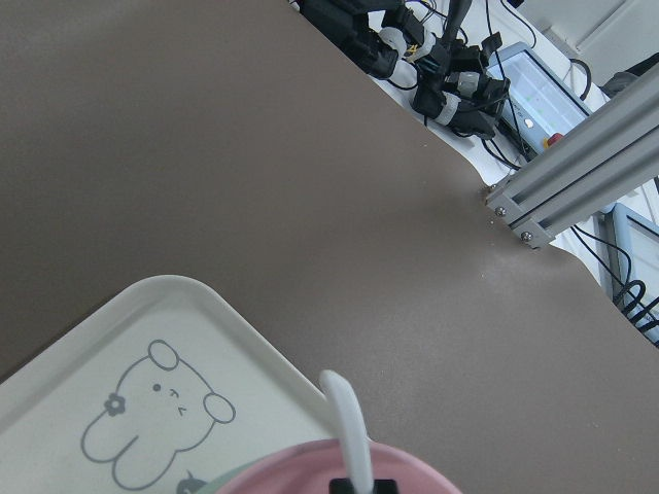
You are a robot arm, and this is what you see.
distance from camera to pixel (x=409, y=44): 67.7 centimetres
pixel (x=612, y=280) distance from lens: 74.6 centimetres
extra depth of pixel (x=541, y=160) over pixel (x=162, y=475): 20.9 centimetres
